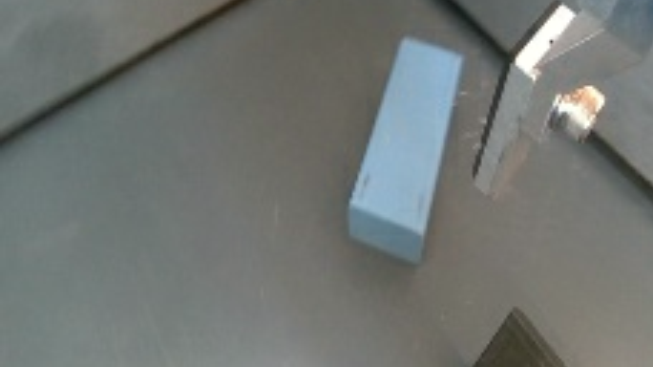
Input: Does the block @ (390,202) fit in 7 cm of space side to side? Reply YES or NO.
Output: YES
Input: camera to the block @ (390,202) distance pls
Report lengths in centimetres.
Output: 22.9 cm
